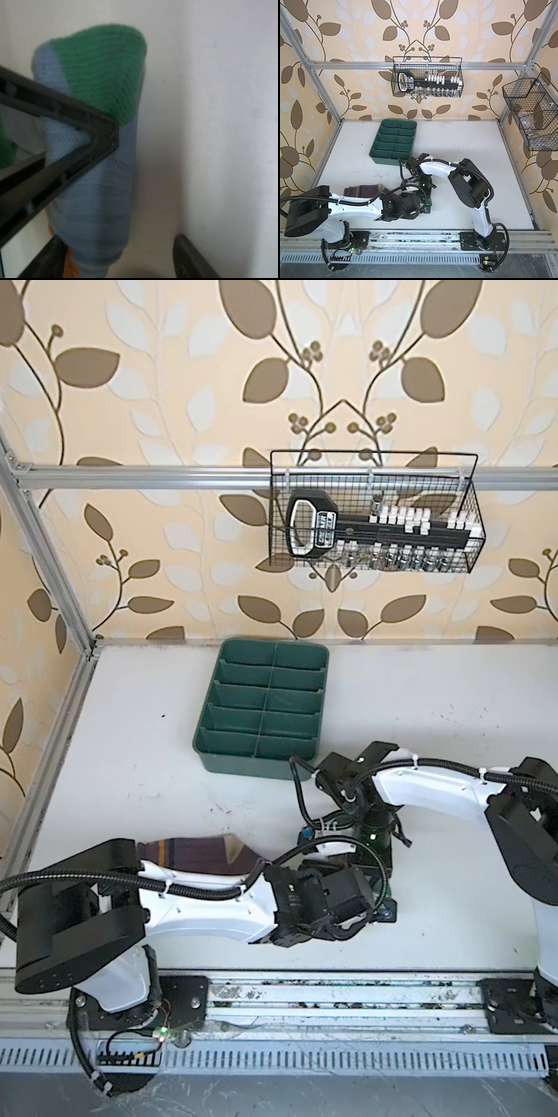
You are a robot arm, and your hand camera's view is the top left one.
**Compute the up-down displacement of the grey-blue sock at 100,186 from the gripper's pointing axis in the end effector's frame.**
Up 3.6 centimetres

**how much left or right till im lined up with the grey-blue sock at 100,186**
Left 0.9 centimetres

